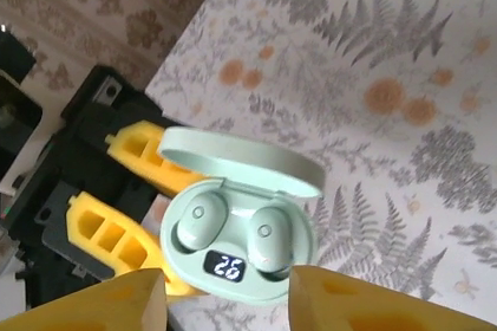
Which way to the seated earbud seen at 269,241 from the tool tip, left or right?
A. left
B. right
B
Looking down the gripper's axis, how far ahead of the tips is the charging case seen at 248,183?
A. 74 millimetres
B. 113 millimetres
A
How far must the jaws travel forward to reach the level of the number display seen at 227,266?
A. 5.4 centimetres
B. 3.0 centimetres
A
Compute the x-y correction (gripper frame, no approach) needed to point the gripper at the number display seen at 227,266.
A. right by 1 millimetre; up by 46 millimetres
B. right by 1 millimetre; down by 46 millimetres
B
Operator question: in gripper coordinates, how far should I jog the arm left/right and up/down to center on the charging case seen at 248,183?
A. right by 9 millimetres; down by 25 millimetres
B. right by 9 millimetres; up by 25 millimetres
A
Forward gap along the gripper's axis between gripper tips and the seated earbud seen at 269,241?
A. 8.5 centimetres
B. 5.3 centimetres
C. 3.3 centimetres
B
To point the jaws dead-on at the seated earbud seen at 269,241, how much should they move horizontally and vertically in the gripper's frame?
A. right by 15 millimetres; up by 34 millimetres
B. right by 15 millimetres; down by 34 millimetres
B
